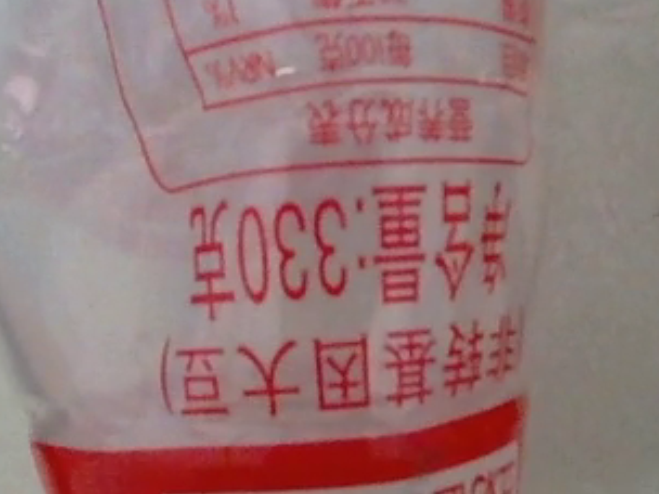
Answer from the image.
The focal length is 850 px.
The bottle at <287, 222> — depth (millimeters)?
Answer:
58 mm
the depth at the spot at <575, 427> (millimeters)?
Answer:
126 mm
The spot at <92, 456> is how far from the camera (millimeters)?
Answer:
60 mm
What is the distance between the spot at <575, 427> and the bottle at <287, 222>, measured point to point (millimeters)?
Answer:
84 mm
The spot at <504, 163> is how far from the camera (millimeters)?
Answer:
63 mm
